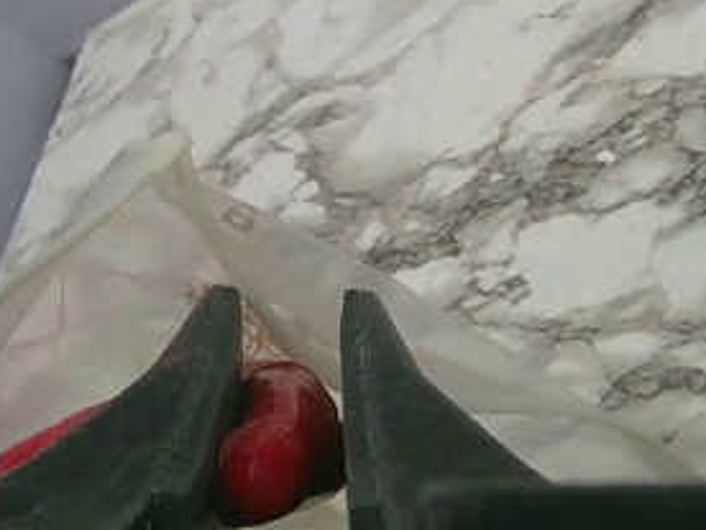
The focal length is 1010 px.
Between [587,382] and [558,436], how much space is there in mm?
19

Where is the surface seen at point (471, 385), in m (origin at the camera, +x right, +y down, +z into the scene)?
(0.041, 0.041, 0.349)

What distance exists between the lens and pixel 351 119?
484 millimetres

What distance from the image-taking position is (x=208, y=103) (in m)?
0.593

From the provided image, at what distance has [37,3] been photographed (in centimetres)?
79.7

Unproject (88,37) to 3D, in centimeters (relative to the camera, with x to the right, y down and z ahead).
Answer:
(-22.1, -19.0, 82.3)

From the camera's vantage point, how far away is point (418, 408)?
0.329ft

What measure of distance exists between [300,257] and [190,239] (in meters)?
0.100

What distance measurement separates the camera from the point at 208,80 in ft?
1.998

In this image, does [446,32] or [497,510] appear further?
[446,32]

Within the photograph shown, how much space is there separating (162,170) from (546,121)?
26.2 cm

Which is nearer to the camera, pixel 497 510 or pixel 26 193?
pixel 497 510

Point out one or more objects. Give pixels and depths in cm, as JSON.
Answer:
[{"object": "red chili", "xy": [280, 439], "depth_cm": 10.9}]

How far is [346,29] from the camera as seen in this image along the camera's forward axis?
0.528 m

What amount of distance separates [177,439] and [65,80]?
31.84 inches

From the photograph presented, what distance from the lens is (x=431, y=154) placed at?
1.414ft

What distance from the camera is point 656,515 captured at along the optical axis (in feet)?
0.114

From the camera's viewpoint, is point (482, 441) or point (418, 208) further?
point (418, 208)
